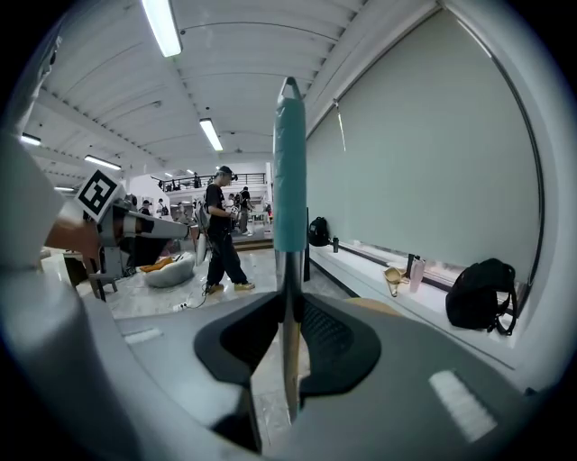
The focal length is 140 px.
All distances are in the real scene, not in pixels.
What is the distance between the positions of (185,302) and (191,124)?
121.87 inches

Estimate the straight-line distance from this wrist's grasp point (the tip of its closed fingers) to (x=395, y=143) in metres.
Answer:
1.383

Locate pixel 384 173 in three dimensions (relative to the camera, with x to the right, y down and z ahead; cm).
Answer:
(83.7, -49.3, 104.0)

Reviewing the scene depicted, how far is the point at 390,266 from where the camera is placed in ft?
3.510

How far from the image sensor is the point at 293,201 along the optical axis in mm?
86

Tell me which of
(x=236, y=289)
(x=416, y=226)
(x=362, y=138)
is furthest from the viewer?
(x=236, y=289)

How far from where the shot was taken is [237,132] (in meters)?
2.561

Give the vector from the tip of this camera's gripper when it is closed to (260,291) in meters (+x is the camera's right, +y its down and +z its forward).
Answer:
(-0.398, 0.766, 1.531)

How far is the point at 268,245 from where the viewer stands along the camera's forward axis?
374.5 cm

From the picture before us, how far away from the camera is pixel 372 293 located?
3.449 ft

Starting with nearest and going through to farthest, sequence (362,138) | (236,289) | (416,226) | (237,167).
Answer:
(416,226)
(362,138)
(236,289)
(237,167)

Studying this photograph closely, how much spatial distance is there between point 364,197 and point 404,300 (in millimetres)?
1029

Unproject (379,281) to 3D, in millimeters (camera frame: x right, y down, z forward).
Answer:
(736, 451, 989)

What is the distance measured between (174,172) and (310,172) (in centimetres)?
499.0

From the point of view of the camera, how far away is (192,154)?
3.135 m

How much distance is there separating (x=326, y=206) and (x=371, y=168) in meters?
1.022

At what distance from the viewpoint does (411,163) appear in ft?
2.549

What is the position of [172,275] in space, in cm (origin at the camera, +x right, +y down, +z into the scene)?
(-174.9, 71.0, 156.7)

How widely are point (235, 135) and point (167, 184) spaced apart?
3697 millimetres

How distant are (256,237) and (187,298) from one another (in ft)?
8.727

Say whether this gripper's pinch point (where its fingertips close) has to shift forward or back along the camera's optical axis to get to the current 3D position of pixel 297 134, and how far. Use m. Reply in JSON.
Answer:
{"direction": "back", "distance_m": 0.024}

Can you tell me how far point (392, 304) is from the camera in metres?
0.835

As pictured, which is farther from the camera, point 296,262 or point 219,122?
point 219,122

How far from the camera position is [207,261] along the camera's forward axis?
2698mm

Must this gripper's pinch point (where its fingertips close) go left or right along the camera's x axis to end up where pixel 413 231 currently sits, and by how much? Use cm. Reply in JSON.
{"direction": "right", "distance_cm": 94.9}

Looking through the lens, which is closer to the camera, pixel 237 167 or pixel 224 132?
pixel 224 132

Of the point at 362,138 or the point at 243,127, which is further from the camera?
the point at 243,127
